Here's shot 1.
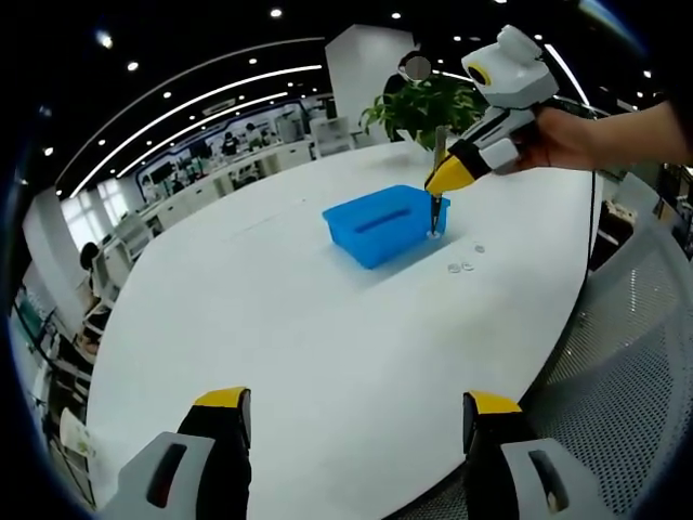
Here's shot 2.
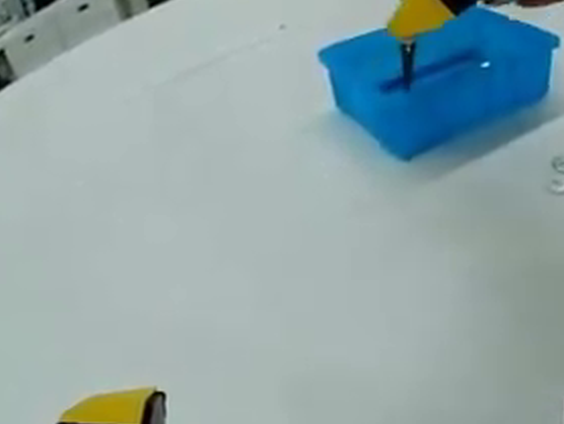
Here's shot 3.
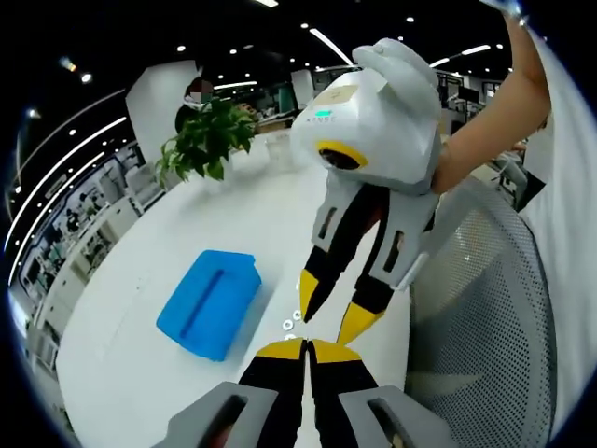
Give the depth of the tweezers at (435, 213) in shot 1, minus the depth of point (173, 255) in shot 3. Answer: -20.2 centimetres
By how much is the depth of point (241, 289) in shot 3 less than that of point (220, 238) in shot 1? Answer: 22.5 centimetres
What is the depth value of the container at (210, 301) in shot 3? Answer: about 29.8 centimetres
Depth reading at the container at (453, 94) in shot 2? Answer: about 26.2 centimetres
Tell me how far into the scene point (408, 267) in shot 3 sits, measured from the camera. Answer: about 11.1 centimetres
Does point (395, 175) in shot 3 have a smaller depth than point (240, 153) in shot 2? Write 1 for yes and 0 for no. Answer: 1
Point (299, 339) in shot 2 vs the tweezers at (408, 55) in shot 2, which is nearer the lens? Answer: point (299, 339) in shot 2
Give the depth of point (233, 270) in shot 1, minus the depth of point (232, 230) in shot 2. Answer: 7.6 centimetres
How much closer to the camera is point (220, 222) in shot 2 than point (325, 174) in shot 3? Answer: 28.6 centimetres
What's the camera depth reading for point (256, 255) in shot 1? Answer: about 38.6 centimetres
